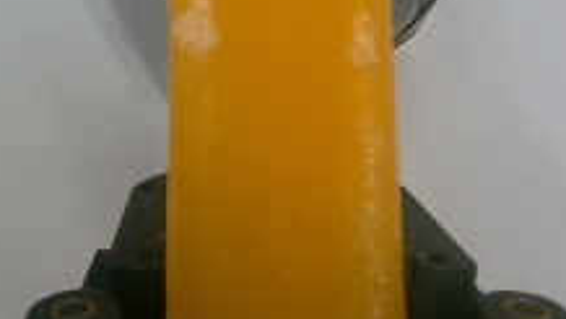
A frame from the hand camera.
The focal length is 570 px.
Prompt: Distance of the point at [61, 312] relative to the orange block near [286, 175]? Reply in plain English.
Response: 0.035 m or so.

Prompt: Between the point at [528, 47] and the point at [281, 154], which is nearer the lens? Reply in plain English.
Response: The point at [281, 154] is nearer.

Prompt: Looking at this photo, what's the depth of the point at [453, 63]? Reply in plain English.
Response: Around 0.234 m.

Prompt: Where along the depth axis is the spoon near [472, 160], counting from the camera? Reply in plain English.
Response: I can't see the spoon here.

